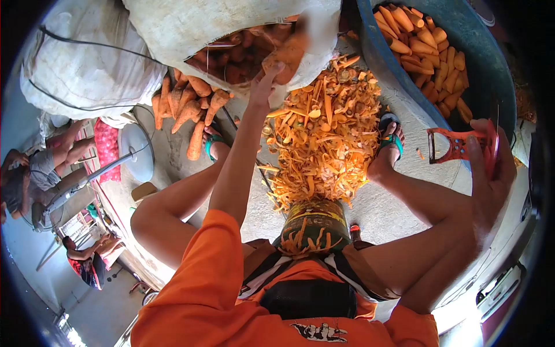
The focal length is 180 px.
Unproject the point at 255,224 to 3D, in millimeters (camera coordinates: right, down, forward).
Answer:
(-77, 255, 885)

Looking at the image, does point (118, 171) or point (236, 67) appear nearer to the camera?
point (236, 67)

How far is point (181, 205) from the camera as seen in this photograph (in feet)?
1.440

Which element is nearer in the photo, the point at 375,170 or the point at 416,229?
the point at 375,170

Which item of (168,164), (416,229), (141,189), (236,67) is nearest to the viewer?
(236,67)

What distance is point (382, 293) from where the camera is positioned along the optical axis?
0.869 ft

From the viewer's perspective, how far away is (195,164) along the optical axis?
85.0cm

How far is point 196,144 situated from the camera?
72.6 cm

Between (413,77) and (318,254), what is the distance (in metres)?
0.659

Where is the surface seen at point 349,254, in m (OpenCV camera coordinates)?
(0.192, 0.198, 0.379)

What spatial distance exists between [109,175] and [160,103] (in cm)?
86.3

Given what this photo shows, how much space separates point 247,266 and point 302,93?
56.7 centimetres

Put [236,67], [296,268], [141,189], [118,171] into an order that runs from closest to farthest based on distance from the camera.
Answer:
[296,268] < [236,67] < [141,189] < [118,171]

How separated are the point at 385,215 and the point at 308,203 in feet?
1.271

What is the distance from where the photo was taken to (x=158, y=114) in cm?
72.0

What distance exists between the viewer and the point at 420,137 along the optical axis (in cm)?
52.1

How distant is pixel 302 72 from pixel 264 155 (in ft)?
1.183

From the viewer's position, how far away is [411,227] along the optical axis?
656 millimetres

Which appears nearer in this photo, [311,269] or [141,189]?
[311,269]

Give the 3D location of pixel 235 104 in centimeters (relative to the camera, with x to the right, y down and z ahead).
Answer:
(-14.2, -28.0, 67.0)

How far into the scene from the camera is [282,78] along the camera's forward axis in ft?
1.219

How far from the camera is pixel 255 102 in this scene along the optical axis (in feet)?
1.240

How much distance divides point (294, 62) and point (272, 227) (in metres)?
0.734
